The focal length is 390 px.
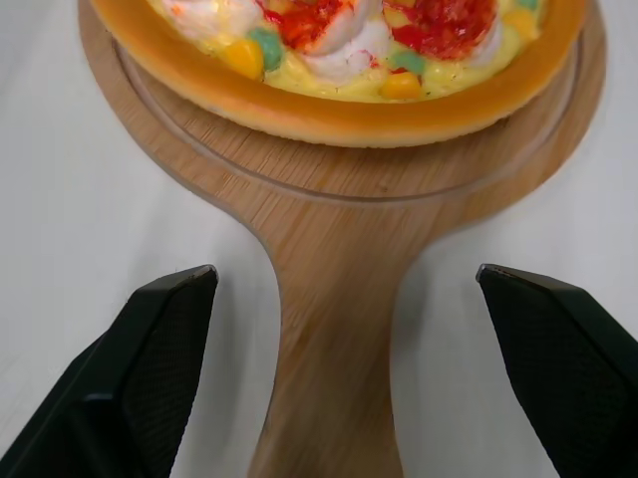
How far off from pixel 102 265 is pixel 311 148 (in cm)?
7.2

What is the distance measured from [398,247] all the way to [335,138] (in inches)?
1.49

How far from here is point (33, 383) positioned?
105 mm

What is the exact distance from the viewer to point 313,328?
0.352 feet

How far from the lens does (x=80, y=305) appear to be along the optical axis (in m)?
0.111

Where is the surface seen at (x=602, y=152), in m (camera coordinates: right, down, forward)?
(0.112, -0.035, 0.153)

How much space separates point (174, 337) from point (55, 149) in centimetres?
9.1

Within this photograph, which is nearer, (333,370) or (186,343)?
(186,343)

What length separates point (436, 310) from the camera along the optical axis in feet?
0.396

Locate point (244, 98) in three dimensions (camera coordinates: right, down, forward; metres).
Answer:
(-0.020, -0.037, 0.100)

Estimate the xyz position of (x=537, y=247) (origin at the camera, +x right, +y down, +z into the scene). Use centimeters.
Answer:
(7.6, 0.3, 13.5)

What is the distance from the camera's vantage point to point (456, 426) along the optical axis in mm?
108

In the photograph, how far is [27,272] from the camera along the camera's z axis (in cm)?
11.3

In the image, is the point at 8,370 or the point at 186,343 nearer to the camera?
the point at 186,343

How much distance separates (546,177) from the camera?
0.440 feet

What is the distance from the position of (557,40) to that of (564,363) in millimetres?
107

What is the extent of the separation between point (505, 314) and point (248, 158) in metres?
0.082

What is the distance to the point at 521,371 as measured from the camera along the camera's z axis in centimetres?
8.3

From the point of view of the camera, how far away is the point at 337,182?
0.119 metres
